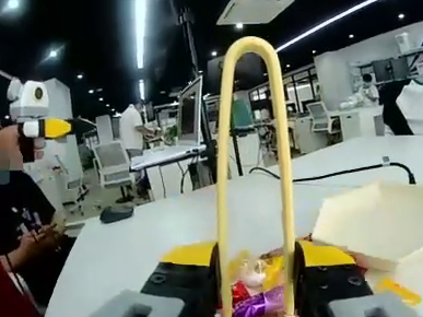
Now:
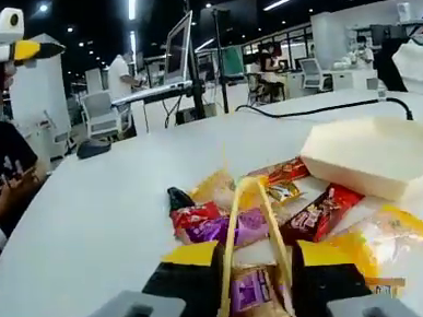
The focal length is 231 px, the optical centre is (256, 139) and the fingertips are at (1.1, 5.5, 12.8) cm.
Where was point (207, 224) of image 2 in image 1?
[240, 304]
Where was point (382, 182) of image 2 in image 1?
[380, 261]
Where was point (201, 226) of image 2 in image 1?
[236, 306]
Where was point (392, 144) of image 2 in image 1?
[395, 212]
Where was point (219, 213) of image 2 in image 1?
[248, 293]
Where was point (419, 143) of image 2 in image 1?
[419, 209]
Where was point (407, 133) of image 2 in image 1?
[409, 199]
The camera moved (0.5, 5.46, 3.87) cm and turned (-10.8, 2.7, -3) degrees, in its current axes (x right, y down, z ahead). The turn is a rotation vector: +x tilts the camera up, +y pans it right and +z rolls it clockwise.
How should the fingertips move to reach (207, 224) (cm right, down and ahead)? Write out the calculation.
Match in image 1: (240, 304)
Lens distortion: too large to triangulate
Depth ≈ 16.3 cm
Right of the camera ≈ -3.8 cm
Down from the camera ≈ 6.4 cm
From the fingertips = (right, down, depth) − fingertips = (-3.8, 6.4, 16.3) − (1.1, 5.5, 12.8) = (-4.9, 0.9, 3.5) cm
Between the fingers? no
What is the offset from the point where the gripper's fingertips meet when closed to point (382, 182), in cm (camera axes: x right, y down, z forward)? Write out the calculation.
Match in image 1: (380, 261)
Lens distortion: too large to triangulate
Depth ≈ 16.5 cm
Right of the camera ≈ 10.1 cm
Down from the camera ≈ 3.5 cm
From the fingertips = (right, down, depth) − fingertips = (10.1, 3.5, 16.5) − (1.1, 5.5, 12.8) = (9.0, -2.0, 3.7) cm
Between the fingers? no
